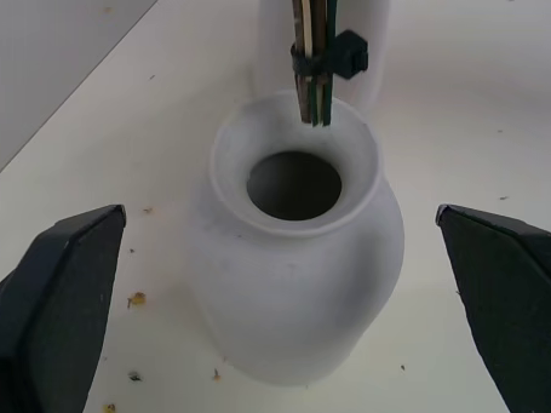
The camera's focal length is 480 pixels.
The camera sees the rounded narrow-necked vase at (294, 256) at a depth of 0.118 m.
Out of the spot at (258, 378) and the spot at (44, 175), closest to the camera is the spot at (258, 378).
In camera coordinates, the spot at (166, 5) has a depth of 0.344 m.
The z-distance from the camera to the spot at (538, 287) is 0.077 m.
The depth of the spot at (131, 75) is 0.310 m.
